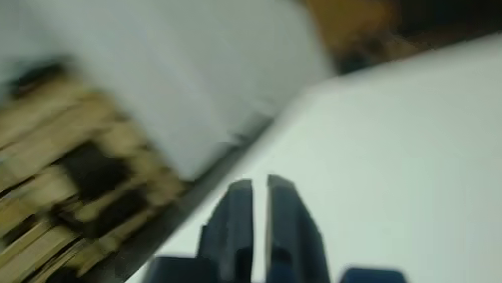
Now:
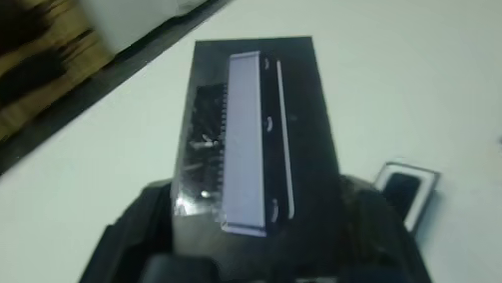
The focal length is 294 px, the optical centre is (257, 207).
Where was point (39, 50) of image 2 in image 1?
[128, 189]
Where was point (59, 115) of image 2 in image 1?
[140, 239]
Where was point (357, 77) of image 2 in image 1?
[390, 210]
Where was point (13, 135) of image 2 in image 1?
[103, 260]
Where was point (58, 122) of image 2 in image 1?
[139, 245]
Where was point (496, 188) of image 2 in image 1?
out of view
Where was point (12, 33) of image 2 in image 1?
[108, 179]
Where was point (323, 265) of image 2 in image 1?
moved
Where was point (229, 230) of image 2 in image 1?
out of view
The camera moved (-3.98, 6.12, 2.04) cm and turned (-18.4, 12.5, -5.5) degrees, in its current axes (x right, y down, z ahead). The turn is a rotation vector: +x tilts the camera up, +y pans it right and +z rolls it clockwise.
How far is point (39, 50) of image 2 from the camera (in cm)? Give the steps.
Match in image 1: (128, 189)
Lens distortion: small
With the camera's turn undone = (128, 189) rotated by (18.4, -12.5, 5.5) degrees = (33, 59)
Parallax in y = 59 − 50 = 9 px, too small to triangulate
Estimated depth ≈ 201.0 cm
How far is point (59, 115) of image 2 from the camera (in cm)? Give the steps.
Match in image 1: (140, 239)
Lens distortion: small
With the camera's turn undone = (140, 239) rotated by (18.4, -12.5, 5.5) degrees = (54, 124)
Parallax in y = 124 − 115 = 9 px, too small to triangulate
Estimated depth ≈ 217.5 cm
